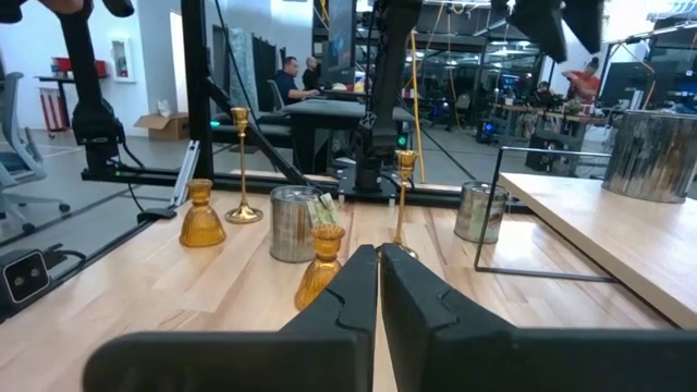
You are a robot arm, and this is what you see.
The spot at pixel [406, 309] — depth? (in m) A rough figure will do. 0.07 metres.
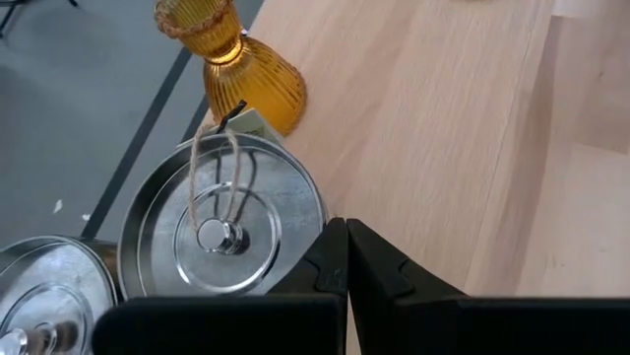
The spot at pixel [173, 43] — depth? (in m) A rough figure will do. 1.61 metres.
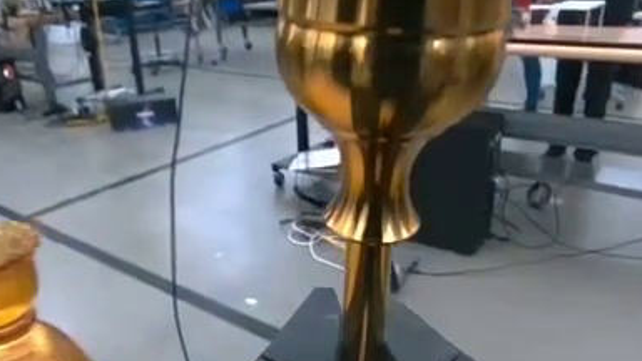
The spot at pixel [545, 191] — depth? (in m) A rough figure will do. 2.94 metres.
